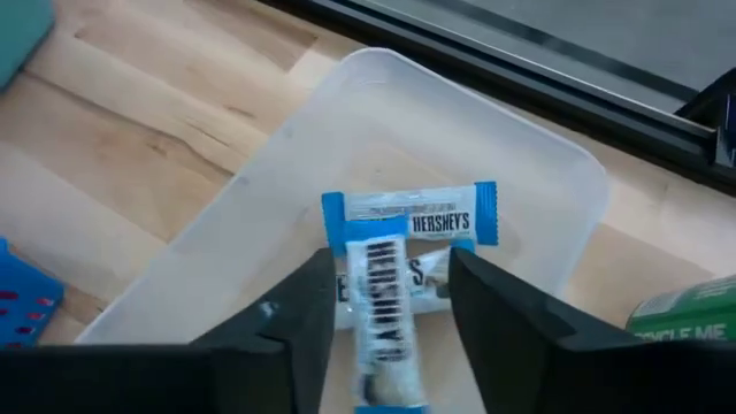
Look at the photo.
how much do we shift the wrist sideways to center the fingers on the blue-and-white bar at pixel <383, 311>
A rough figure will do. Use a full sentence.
The lateral offset of the blue-and-white bar at pixel <383, 311> from the gripper fingertips is 3mm left.
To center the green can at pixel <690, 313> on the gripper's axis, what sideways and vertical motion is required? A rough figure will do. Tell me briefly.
It's 113mm right and 33mm down in the gripper's frame.
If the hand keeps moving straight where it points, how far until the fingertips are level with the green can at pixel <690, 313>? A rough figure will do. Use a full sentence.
For the fingertips to be even with the green can at pixel <690, 313>, the arm must advance 22mm.
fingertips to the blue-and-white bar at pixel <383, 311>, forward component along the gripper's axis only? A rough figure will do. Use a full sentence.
Measured along the approach axis, the fingertips are short of the blue-and-white bar at pixel <383, 311> by 44mm.
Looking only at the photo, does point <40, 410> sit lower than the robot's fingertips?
Yes.
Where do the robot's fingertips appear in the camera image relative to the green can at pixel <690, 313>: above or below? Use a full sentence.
The robot's fingertips appear above the green can at pixel <690, 313> in the camera image.
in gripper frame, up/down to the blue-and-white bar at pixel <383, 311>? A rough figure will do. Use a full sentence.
The up/down offset of the blue-and-white bar at pixel <383, 311> from the tool axis, in the end effector's frame, is 47mm down.
